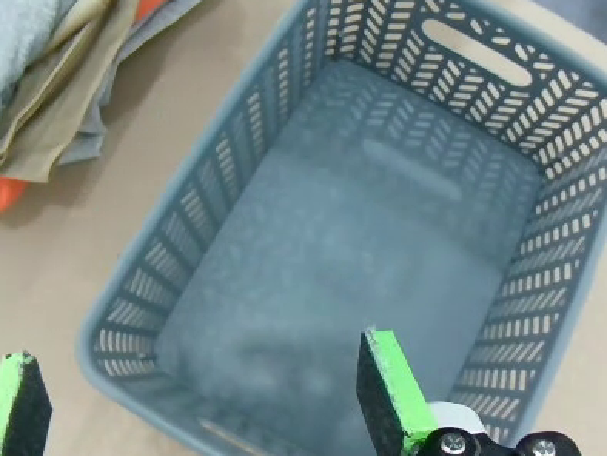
[request] Give the depth of the point at column 405, row 33 relative to the camera.
[reply] 38.0 cm
[request] For my depth test, please say which of the point at column 268, row 365 and the point at column 5, row 148 is the farther object.
[reply] the point at column 268, row 365
[request] From where this photo was taken, how far away is the point at column 205, row 48?
[reply] 44.0 cm
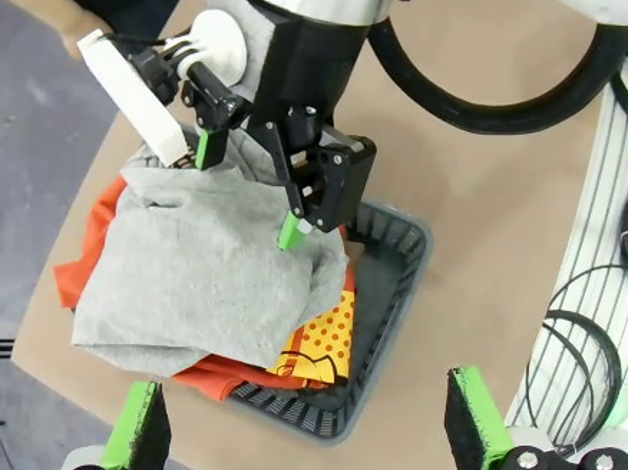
[request] Give the depth of the point at column 72, row 101 relative to the camera.
[reply] 162.5 cm
[request] For my depth test, please say which of the point at column 316, row 80 and the point at column 25, row 300 is the farther object.
[reply] the point at column 25, row 300
[request] From where this photo was taken, how far away is the point at column 68, row 93?
[reply] 163.3 cm
